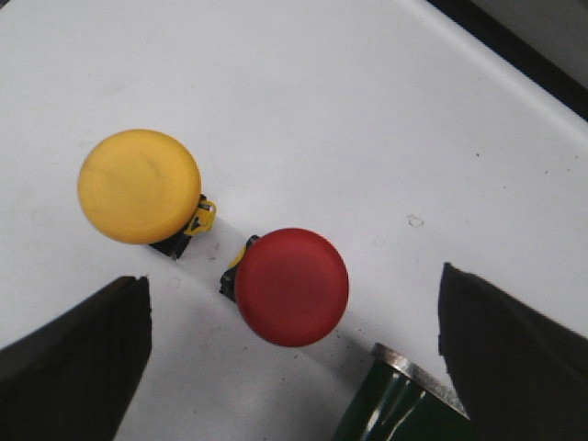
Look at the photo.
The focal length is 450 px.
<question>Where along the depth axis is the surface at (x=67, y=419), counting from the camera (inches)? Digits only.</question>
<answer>3.1</answer>
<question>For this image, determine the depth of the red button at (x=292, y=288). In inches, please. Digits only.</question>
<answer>5.9</answer>
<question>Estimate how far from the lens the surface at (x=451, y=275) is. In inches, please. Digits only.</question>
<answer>4.6</answer>
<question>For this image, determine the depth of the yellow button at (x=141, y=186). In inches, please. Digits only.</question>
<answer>5.8</answer>
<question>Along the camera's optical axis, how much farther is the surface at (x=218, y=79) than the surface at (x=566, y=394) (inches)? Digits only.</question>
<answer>6.6</answer>
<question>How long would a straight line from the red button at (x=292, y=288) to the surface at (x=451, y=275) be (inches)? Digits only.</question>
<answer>2.1</answer>
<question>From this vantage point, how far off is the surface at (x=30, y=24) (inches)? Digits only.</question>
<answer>9.0</answer>
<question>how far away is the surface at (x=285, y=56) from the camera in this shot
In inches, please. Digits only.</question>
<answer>9.9</answer>
